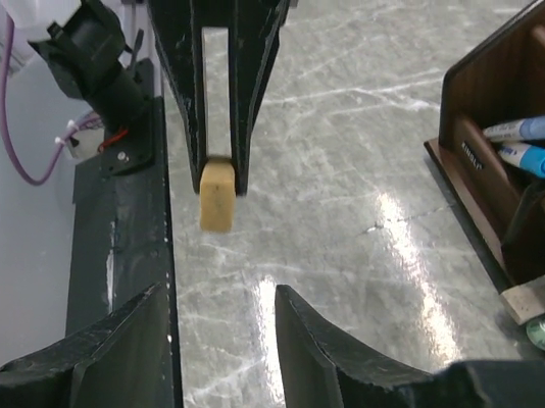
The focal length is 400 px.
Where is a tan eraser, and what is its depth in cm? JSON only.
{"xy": [217, 181], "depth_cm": 15.1}
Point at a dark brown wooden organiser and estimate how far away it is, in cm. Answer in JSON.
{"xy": [501, 84], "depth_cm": 27.5}
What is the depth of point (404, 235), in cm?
32.2
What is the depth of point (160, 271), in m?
0.393
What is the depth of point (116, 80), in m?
0.464
